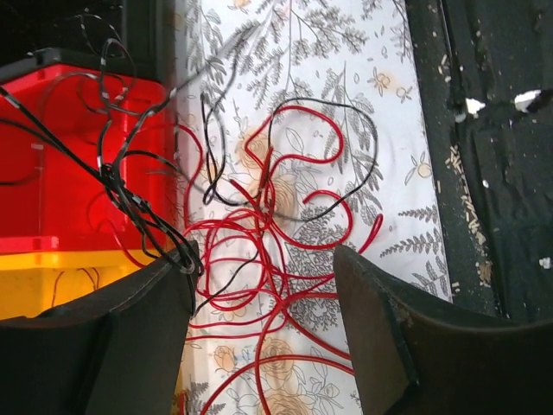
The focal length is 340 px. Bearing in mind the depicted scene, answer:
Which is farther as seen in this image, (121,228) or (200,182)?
(200,182)

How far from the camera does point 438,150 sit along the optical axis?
0.695ft

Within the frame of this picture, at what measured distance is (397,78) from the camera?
21.4 cm

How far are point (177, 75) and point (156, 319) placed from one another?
0.770 feet

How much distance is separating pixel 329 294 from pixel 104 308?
6.57 inches

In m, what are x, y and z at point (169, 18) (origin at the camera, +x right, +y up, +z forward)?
(-0.081, 0.156, 0.273)

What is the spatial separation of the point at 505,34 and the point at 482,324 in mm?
208

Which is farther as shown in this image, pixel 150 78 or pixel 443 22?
pixel 150 78

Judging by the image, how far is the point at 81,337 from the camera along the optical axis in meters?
0.058

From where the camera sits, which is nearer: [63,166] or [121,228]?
[121,228]

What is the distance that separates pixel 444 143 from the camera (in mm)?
211

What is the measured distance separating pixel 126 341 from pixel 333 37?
0.748 ft

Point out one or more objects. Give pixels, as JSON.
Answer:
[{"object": "cables", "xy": [234, 234]}]

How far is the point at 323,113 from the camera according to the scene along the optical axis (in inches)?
9.08

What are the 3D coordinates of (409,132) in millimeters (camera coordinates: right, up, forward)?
(87, 48, 210)

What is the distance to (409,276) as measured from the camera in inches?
8.06

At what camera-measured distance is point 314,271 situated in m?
0.226

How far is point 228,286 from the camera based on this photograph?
249 mm
